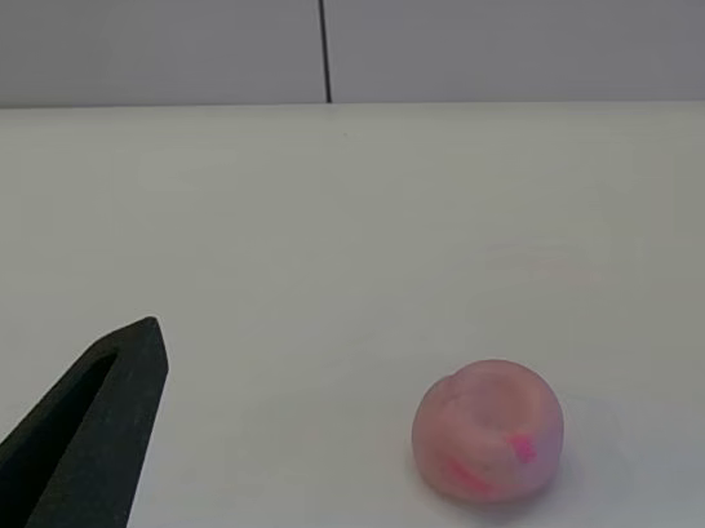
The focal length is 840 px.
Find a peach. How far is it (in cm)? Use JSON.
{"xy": [488, 429], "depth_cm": 33.9}
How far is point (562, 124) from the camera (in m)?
0.667
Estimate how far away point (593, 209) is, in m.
0.562
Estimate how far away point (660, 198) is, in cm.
57.0
